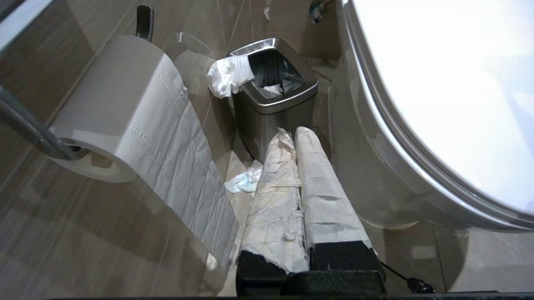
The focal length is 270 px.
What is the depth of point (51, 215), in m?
0.229
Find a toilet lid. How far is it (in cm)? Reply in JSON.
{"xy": [447, 49], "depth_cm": 43.7}
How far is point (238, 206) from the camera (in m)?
0.745
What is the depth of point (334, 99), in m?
0.901
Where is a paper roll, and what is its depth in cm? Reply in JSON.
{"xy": [127, 118], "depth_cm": 17.9}
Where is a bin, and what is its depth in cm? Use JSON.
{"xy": [268, 111], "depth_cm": 60.5}
